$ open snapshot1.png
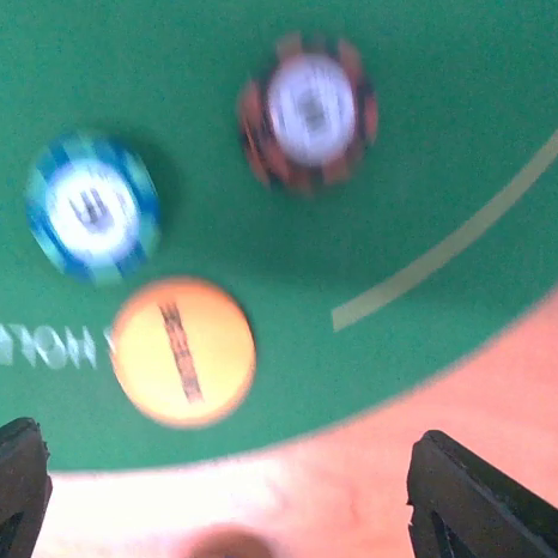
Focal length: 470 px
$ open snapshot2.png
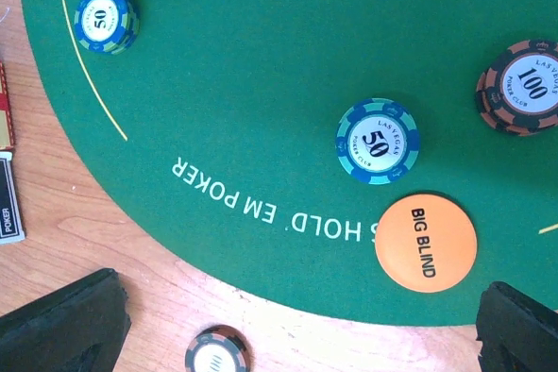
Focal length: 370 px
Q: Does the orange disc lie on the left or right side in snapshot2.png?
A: Right.
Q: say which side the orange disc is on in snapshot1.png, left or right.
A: Left.
